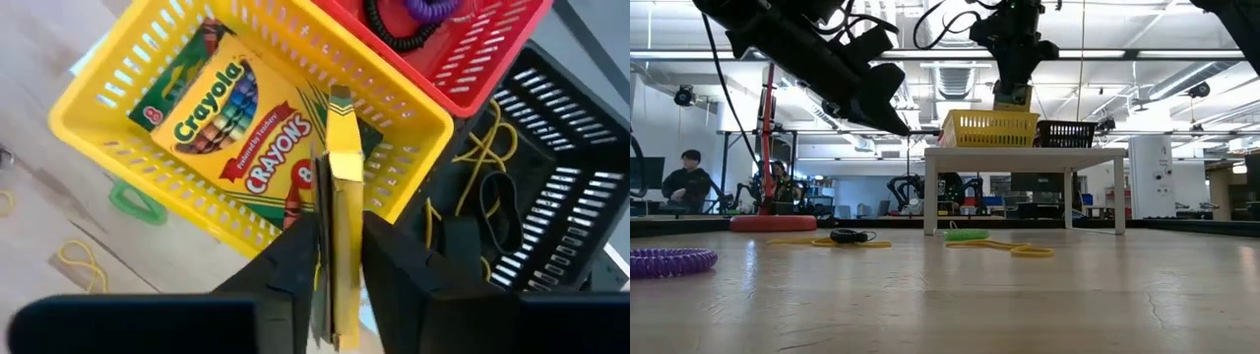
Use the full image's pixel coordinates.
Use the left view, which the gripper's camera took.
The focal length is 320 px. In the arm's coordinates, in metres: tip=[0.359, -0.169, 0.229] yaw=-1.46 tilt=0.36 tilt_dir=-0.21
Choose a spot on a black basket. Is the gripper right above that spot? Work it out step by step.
Black basket: pixel (551, 198)
Spot straight below the gripper: (344, 230)
Gap right in the image ≈ 0.168 m
Gap up in the image ≈ 0.000 m
Image right, in the arm's axes = (cos(yaw), sin(yaw)) = (cos(-1.46), sin(-1.46)) = (0.111, -0.994)
Image up, in the arm's axes = (-sin(yaw), cos(yaw)) = (0.994, 0.111)
Move = gap right · image right + gap up · image up = 0.168 · (0.111, -0.994) + 0.000 · (0.994, 0.111) = (0.019, -0.167) m
New position = tip + move = (0.359, -0.169) + (0.019, -0.167) = (0.378, -0.336) m
Distance to move = √(0.019² + (-0.167)²) = 0.168 m
Lined up (within 0.02 m)? 0.168 ≥ 0.02, so no
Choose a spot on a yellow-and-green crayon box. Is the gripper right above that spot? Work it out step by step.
Yellow-and-green crayon box: pixel (341, 187)
Spot straight below the gripper: (344, 230)
Gap right in the image ≈ -0.005 m
Gap up in the image ≈ 0.016 m
Image right, in the arm's axes = (cos(yaw), sin(yaw)) = (cos(-1.46), sin(-1.46)) = (0.111, -0.994)
Image up, in the arm's axes = (-sin(yaw), cos(yaw)) = (0.994, 0.111)
Move = gap right · image right + gap up · image up = -0.005 · (0.111, -0.994) + 0.016 · (0.994, 0.111) = (0.015, 0.007) m
New position = tip + move = (0.359, -0.169) + (0.015, 0.007) = (0.374, -0.162) m
Distance to move = √(0.015² + 0.007²) = 0.017 m
Lined up (within 0.02 m)? 0.017 < 0.02, so yes
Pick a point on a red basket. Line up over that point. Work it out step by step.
Red basket: pixel (463, 49)
Spot straight below the gripper: (344, 230)
Gap right in the image ≈ 0.098 m
Gap up in the image ≈ 0.099 m
Image right, in the arm's axes = (cos(yaw), sin(yaw)) = (cos(-1.46), sin(-1.46)) = (0.111, -0.994)
Image up, in the arm's axes = (-sin(yaw), cos(yaw)) = (0.994, 0.111)
Move = gap right · image right + gap up · image up = 0.098 · (0.111, -0.994) + 0.099 · (0.994, 0.111) = (0.109, -0.086) m
New position = tip + move = (0.359, -0.169) + (0.109, -0.086) = (0.468, -0.255) m
Distance to move = √(0.109² + (-0.086)²) = 0.139 m
Lined up before moving (within 0.02 m)? 0.139 ≥ 0.02, so no
